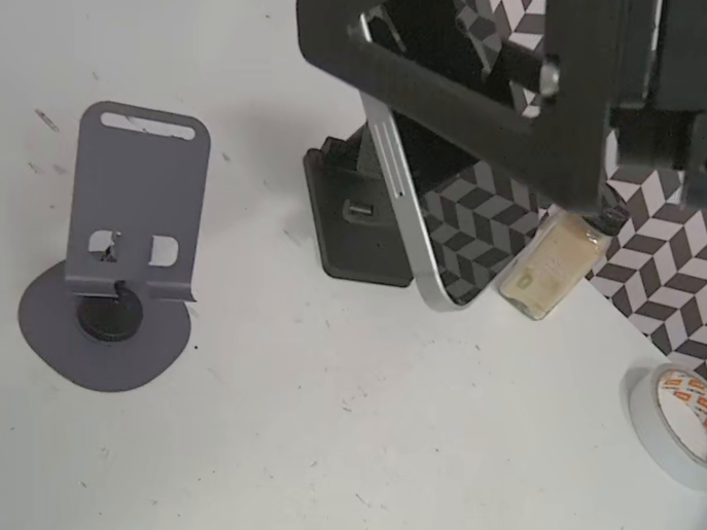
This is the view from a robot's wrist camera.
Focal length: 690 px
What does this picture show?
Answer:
A white tabletop seen from above holds a grey phone stand, a shiny-screened device on a dark stand, a small bottle and a roll of tape, with dark gripper parts reaching in from the top right.
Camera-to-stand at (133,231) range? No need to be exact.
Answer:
33 centimetres
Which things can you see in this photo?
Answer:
There is a grey phone stand, a device with a reflective screen on a black stand, a small bottle with a dark cap, a roll of tape, a white table, a zigzag-patterned surface and part of a black gripper.
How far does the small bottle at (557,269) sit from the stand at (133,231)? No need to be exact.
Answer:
31 centimetres
